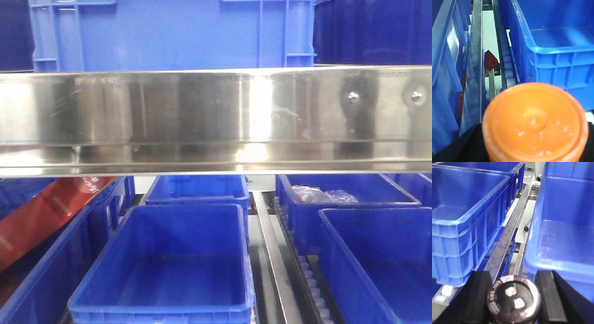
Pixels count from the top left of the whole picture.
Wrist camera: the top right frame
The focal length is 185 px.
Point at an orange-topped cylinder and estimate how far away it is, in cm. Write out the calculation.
Location: (534, 128)
Edges: (482, 131), (588, 131)
Size in the image = 588 - 482 = 106 px
True size ≈ 4.8 cm
Distance = focal length · true size / size in the image = 185 · 4.8 / 106 = 8.4 cm
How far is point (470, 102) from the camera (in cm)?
38.0
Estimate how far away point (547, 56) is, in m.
0.28
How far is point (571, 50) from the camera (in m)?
0.27
